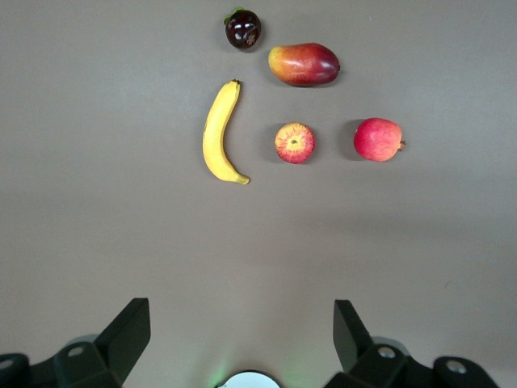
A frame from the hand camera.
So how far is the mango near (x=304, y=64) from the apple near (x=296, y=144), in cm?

13.1 centimetres

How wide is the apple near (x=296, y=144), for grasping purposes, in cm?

6.8 centimetres

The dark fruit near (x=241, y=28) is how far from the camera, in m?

0.517 metres

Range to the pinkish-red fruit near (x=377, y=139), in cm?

51.6 centimetres

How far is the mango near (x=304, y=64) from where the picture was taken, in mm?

514 millimetres

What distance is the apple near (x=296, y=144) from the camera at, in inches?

21.1 inches

